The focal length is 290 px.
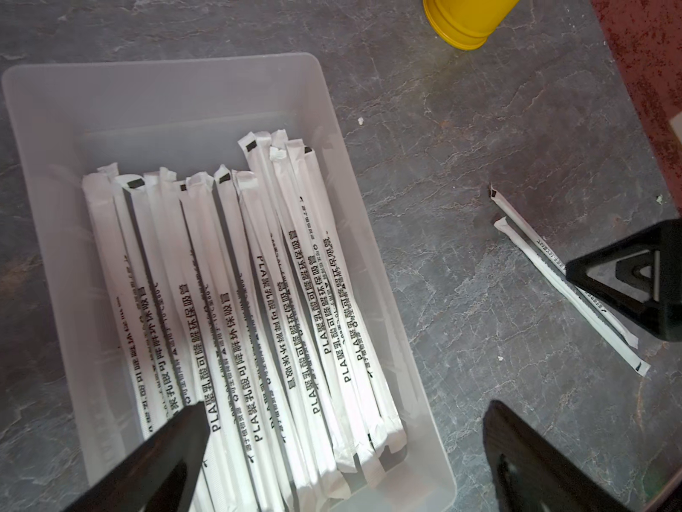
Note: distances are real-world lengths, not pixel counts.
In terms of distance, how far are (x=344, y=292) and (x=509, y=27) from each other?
15.79 inches

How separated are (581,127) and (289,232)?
1.364ft

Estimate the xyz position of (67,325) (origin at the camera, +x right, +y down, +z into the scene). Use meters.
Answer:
(-0.132, 0.031, 0.140)

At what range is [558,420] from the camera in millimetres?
277

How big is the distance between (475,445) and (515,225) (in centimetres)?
20.6

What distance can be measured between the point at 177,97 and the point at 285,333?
17.1 cm

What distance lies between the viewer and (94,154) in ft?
0.659

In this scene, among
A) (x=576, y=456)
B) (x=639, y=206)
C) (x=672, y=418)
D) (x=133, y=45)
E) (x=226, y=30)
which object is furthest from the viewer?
(x=639, y=206)

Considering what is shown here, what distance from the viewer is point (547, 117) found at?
0.359 metres

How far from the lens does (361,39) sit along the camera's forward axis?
0.292 m

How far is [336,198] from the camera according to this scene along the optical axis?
0.756 ft

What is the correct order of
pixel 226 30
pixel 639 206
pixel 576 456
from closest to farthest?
pixel 226 30
pixel 576 456
pixel 639 206

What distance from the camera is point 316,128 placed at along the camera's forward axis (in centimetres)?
22.8

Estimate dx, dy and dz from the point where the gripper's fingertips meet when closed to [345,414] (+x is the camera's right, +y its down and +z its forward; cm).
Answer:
(0.2, 5.8, 11.3)

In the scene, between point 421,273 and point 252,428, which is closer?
point 252,428

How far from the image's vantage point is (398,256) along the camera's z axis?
258 mm

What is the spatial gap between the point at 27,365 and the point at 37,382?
0.038 ft

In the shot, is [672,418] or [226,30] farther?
[672,418]

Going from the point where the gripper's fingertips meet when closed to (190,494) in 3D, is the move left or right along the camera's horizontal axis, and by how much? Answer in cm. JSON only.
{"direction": "left", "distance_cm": 4.6}

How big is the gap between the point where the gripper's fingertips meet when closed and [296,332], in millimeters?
120

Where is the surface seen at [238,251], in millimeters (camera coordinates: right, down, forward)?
(-74, -3, 208)

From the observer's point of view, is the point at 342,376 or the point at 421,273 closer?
the point at 342,376

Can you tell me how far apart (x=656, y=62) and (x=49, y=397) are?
0.797 m

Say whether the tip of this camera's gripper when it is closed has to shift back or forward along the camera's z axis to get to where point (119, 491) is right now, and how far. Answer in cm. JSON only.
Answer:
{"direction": "back", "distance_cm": 3.3}

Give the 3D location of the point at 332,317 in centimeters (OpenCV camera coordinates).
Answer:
(-0.6, 4.3, 21.6)

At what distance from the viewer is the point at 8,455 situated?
0.162 meters

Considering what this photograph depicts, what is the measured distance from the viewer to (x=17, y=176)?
7.33 inches
